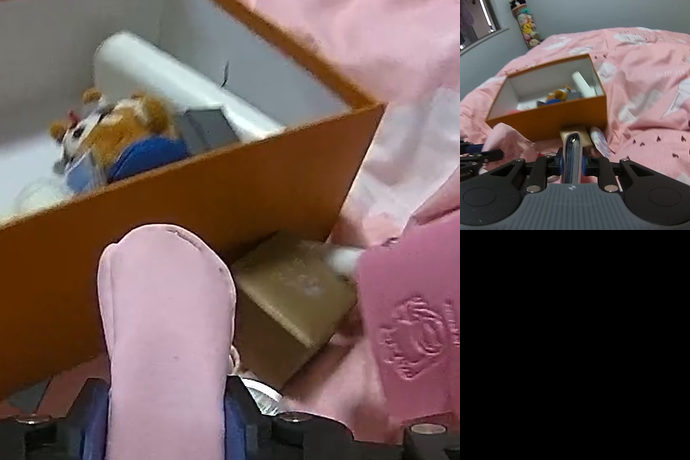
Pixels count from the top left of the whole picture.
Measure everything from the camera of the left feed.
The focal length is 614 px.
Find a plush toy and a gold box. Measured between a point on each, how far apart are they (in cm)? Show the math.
Plush toy: at (115, 126), depth ≈ 31.5 cm
Gold box: at (296, 298), depth ≈ 30.1 cm
Offset in the image plane ≈ 12.7 cm
Depth offset = 31.5 - 30.1 = 1.4 cm
Distance = √(offset in the image plane² + depth offset²) = √(12.7² + 1.4²) = 12.8 cm
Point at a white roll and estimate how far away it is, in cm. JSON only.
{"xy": [165, 73], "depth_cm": 40.4}
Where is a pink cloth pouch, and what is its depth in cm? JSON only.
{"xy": [169, 348], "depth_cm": 13.9}
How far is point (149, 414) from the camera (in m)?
0.128
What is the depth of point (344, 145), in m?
0.317
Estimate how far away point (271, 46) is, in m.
0.367
